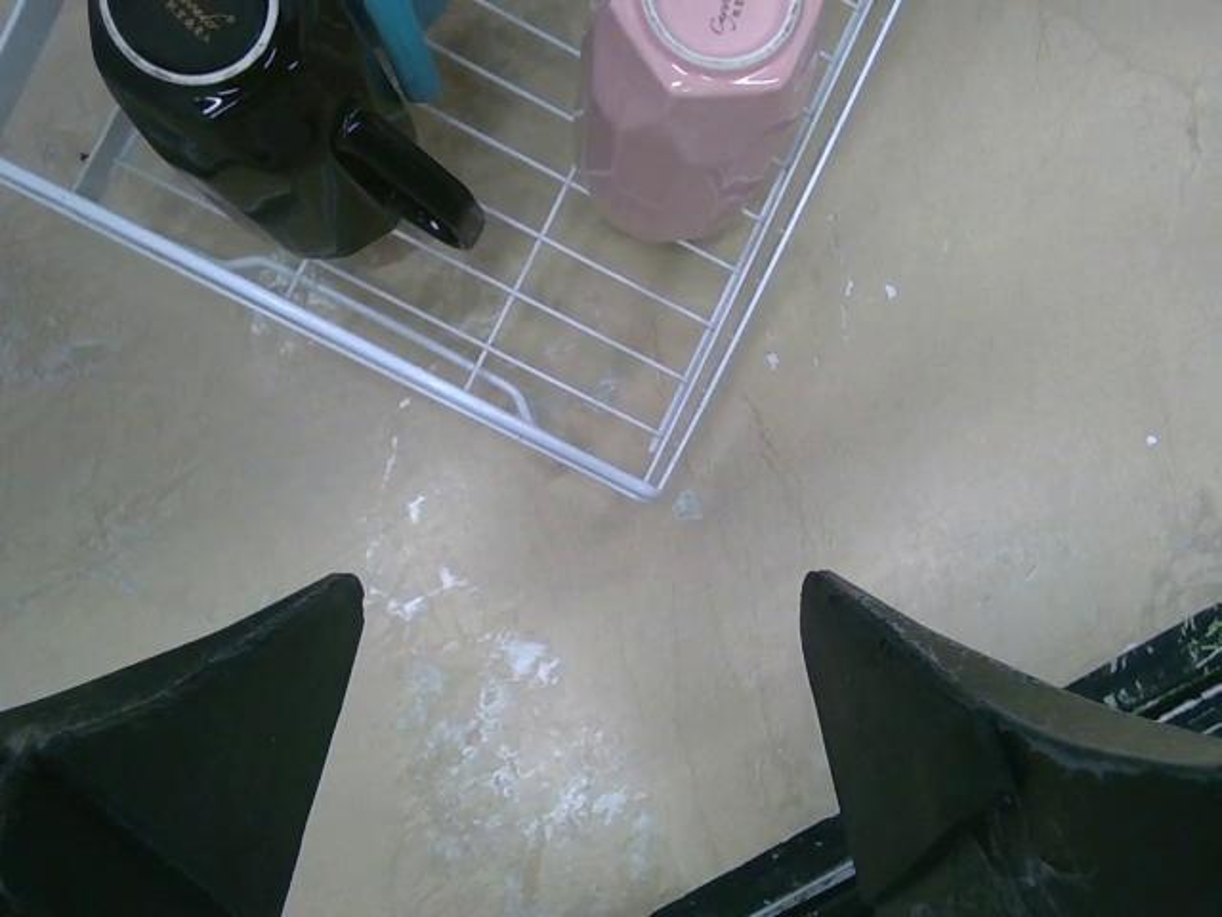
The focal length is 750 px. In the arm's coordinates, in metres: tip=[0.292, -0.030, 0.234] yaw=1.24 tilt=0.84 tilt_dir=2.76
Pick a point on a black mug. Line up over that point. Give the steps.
Black mug: at (260, 96)
Where the gripper would land: (574, 520)
Offset right in the image: about -0.089 m
Offset up in the image: about 0.131 m
Image right, in the arm's axes = (cos(yaw), sin(yaw)) = (cos(1.24), sin(1.24)) = (0.325, 0.946)
Image up, in the arm's axes = (-sin(yaw), cos(yaw)) = (-0.946, 0.325)
Move = offset right * image right + offset up * image up = -0.089 * (0.325, 0.946) + 0.131 * (-0.946, 0.325) = (-0.153, -0.042) m
Goal = tip + move = (0.292, -0.030) + (-0.153, -0.042) = (0.139, -0.072) m
Distance to move = sqrt((-0.153)^2 + (-0.042)^2) = 0.159 m
Lined up already (within 0.02 m)? 0.159 >= 0.02, so no
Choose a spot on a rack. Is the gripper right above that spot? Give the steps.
Rack: at (579, 339)
Where the gripper would land: (574, 520)
Offset right in the image: about 0.003 m
Offset up in the image: about 0.090 m
Image right, in the arm's axes = (cos(yaw), sin(yaw)) = (cos(1.24), sin(1.24)) = (0.325, 0.946)
Image up, in the arm's axes = (-sin(yaw), cos(yaw)) = (-0.946, 0.325)
Move = offset right * image right + offset up * image up = 0.003 * (0.325, 0.946) + 0.090 * (-0.946, 0.325) = (-0.084, 0.032) m
Goal = tip + move = (0.292, -0.030) + (-0.084, 0.032) = (0.208, 0.002) m
Distance to move = sqrt((-0.084)^2 + 0.032^2) = 0.090 m
Lined up (within 0.02 m)? 0.090 >= 0.02, so no
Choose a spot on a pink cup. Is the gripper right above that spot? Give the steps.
Pink cup: at (697, 86)
Where the gripper would land: (574, 520)
Offset right in the image: about 0.036 m
Offset up in the image: about 0.136 m
Image right, in the arm's axes = (cos(yaw), sin(yaw)) = (cos(1.24), sin(1.24)) = (0.325, 0.946)
Image up, in the arm's axes = (-sin(yaw), cos(yaw)) = (-0.946, 0.325)
Move = offset right * image right + offset up * image up = 0.036 * (0.325, 0.946) + 0.136 * (-0.946, 0.325) = (-0.117, 0.078) m
Goal = tip + move = (0.292, -0.030) + (-0.117, 0.078) = (0.175, 0.048) m
Distance to move = sqrt((-0.117)^2 + 0.078^2) = 0.141 m
Lined up (within 0.02 m)? 0.141 >= 0.02, so no
